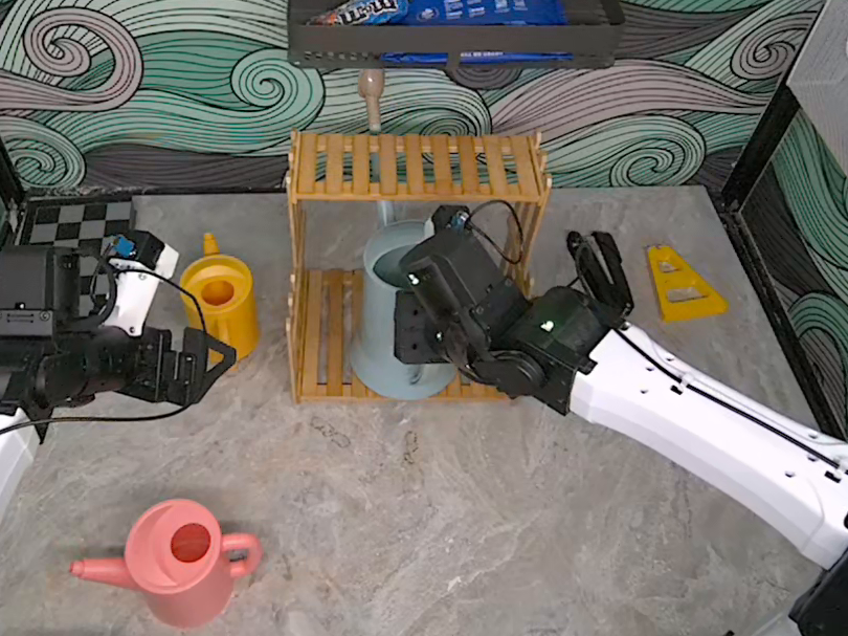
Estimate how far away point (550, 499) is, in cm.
90.8
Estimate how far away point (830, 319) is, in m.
1.05
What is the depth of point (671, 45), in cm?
106.8
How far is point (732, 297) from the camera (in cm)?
109.1
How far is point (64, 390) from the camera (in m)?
0.57
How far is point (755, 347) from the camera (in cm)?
104.9
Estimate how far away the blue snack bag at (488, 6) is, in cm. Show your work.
Physical size: about 19.9 cm
Opposite edges: (409, 6), (567, 6)
Size in the image = 567 - 409 = 158 px
Focal length: about 760 px
Depth = focal length * physical size / size in the image = 760 * 19.9 / 158 = 95.7 cm
